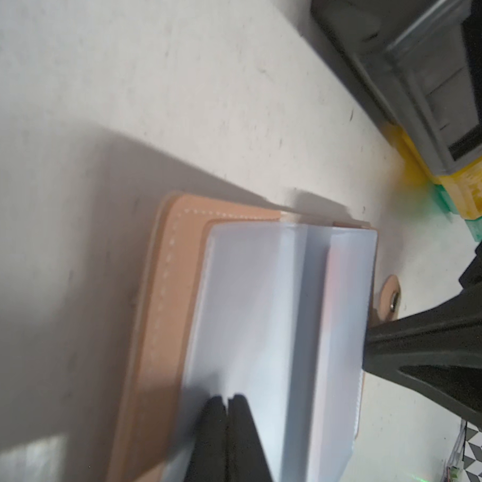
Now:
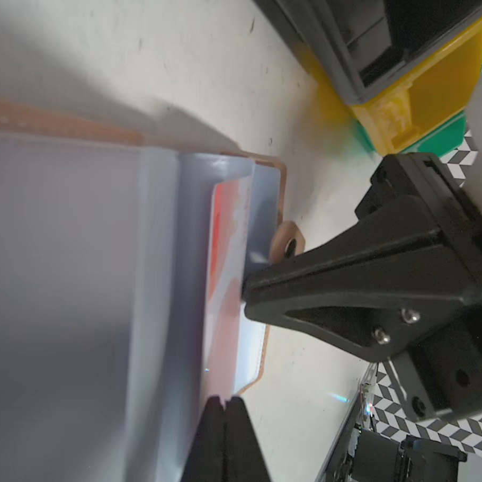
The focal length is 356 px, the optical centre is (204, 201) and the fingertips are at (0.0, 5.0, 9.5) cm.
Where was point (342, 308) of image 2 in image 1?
[457, 369]
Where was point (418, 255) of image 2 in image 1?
out of view
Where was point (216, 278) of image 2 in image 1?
[332, 327]
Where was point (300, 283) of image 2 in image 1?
[415, 340]
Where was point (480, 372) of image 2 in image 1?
out of view
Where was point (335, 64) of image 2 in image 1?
[428, 145]
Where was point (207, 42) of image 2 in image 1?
[322, 134]
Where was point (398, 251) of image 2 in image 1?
out of view
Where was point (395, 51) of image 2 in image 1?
out of view
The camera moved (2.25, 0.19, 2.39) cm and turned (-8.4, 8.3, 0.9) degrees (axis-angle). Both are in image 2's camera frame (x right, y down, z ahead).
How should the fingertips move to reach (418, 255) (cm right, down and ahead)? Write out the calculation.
Match in image 1: out of view, so can't triangulate
Depth by eye ≈ 13.6 cm
Right of the camera ≈ 8.1 cm
Down from the camera ≈ 1.9 cm
Offset = (right, down, depth) - fingertips = (8.1, 1.9, 13.6) - (0.0, 5.0, 9.5) = (8.1, -3.1, 4.1) cm
Between the fingers? no
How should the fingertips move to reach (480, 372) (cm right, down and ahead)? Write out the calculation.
Match in image 1: out of view, so can't triangulate
Depth by eye ≈ 14.0 cm
Right of the camera ≈ 10.8 cm
Down from the camera ≈ 6.2 cm
Offset = (right, down, depth) - fingertips = (10.8, 6.2, 14.0) - (0.0, 5.0, 9.5) = (10.8, 1.2, 4.5) cm
Between the fingers? no
